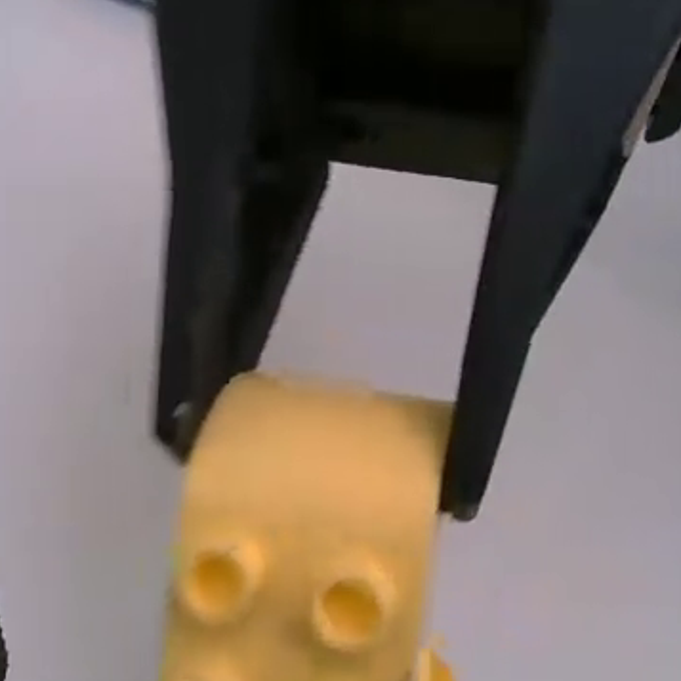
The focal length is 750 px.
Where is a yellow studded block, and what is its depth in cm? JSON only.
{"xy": [309, 506], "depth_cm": 8.6}
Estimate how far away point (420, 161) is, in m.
0.143
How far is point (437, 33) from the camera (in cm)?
12.0
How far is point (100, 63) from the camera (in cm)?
39.2
